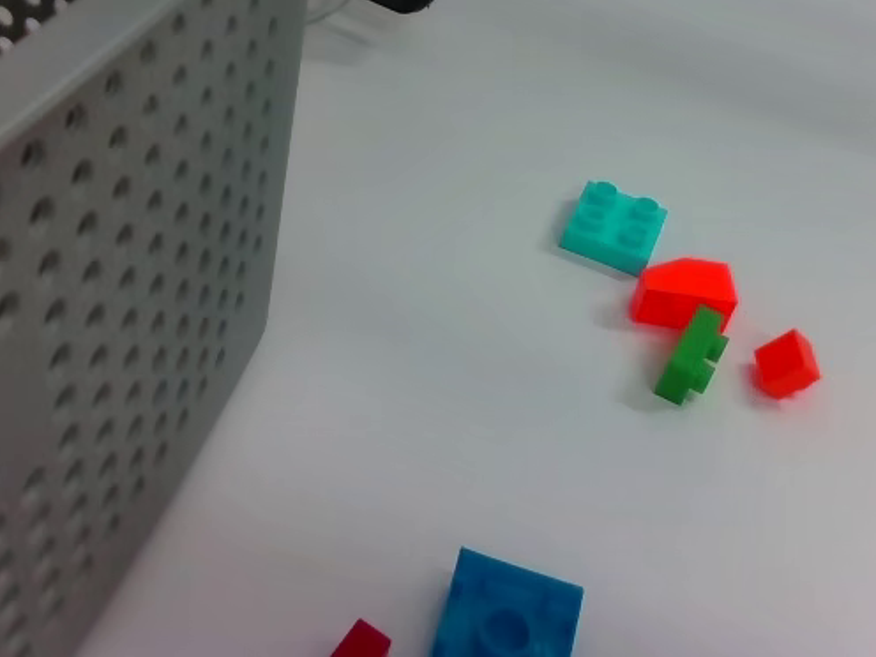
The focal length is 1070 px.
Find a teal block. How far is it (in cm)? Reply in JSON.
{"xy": [613, 228], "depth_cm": 36.9}
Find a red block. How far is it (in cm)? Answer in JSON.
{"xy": [677, 286], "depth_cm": 34.5}
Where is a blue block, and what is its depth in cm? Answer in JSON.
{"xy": [504, 611], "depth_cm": 25.5}
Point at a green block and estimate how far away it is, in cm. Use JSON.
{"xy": [689, 373], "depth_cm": 32.0}
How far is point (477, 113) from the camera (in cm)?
42.3
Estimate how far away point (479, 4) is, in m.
0.486
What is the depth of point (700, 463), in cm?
31.3
